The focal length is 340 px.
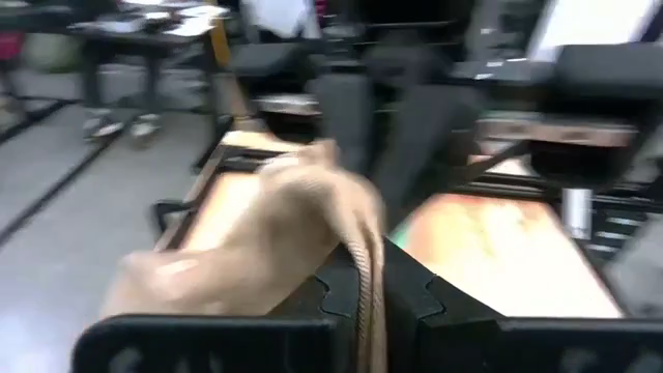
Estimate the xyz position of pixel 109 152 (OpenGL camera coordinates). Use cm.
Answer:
(-153.7, 25.2, -226.7)

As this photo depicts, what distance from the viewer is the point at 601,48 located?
0.412 ft

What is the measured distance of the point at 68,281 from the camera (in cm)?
146.0

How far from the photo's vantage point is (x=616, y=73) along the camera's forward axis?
11.9 cm

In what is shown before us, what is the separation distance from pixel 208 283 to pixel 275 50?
13.3 cm

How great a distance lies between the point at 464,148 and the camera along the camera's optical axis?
0.152 meters

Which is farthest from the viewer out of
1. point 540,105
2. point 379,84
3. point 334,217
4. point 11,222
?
point 11,222

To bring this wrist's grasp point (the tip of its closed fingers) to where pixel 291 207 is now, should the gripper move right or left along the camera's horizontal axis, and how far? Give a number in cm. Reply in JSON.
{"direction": "left", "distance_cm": 2.3}

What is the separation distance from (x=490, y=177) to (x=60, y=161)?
255.5 centimetres

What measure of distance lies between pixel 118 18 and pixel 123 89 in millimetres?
1246

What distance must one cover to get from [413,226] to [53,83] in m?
3.776

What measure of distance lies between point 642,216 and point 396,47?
0.890 m

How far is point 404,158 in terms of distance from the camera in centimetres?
13.9

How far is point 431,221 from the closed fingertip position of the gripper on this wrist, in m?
0.588

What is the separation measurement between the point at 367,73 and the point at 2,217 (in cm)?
235.2

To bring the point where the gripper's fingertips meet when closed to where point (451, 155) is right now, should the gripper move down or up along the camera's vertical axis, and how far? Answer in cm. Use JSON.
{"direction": "up", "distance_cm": 3.4}

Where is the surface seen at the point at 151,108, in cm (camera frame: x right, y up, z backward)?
(-143.0, 63.7, -260.5)

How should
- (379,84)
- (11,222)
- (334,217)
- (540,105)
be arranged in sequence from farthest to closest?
1. (11,222)
2. (379,84)
3. (540,105)
4. (334,217)

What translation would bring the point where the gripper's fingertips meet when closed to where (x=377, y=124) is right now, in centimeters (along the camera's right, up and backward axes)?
(1.0, 5.0, -5.0)

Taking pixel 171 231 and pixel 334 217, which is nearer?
pixel 334 217

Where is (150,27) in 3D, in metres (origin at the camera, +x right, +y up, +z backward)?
(-1.010, 0.891, -1.823)

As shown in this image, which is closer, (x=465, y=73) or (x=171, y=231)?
(x=465, y=73)

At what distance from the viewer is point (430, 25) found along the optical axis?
16.1 cm

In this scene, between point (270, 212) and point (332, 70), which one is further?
point (332, 70)

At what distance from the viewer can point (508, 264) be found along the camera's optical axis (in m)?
0.592

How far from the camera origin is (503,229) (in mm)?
664

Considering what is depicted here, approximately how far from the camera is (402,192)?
13.7 cm
